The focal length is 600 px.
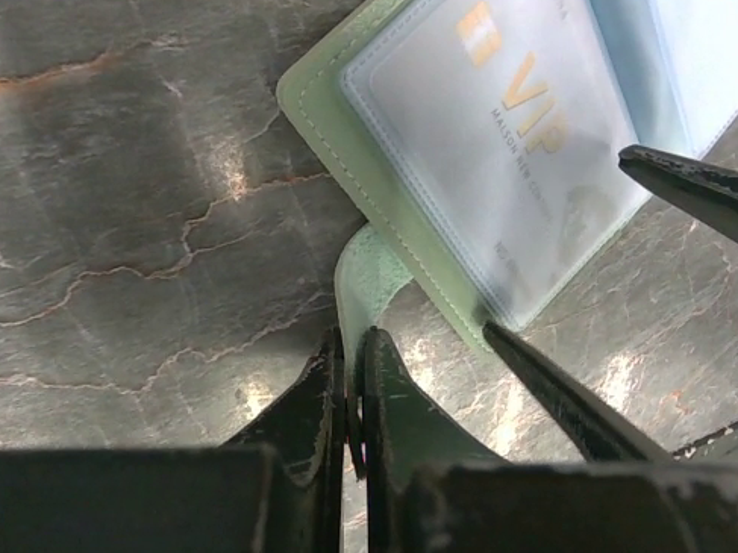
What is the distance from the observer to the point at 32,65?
0.096 meters

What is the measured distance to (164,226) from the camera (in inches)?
4.65

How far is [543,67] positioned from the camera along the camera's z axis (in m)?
0.136

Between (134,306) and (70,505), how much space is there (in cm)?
9.6

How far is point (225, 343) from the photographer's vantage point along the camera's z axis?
0.137 m

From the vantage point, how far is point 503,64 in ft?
0.427

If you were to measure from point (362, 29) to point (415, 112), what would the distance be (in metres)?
0.020

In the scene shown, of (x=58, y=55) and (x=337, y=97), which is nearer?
(x=58, y=55)

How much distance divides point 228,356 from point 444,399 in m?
0.075

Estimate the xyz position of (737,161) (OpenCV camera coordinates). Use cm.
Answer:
(13.0, -4.1, 20.8)

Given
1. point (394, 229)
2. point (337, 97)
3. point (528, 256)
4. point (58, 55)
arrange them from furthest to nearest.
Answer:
1. point (528, 256)
2. point (394, 229)
3. point (337, 97)
4. point (58, 55)

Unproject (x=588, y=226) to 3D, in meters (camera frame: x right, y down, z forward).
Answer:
(0.062, -0.014, 0.167)

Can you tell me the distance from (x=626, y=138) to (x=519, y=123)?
40 mm

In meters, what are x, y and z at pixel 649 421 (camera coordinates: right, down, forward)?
(0.122, 0.063, 0.259)

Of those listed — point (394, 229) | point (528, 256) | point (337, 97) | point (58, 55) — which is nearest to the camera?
point (58, 55)

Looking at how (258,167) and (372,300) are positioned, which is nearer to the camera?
(258,167)

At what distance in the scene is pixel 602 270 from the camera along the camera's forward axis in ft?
0.642

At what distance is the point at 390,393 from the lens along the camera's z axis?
0.102m

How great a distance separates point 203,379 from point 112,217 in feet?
0.147

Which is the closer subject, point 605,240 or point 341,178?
point 341,178

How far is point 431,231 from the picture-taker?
14.2 cm

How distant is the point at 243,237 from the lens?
0.127 metres

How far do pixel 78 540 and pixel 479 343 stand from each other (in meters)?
0.148
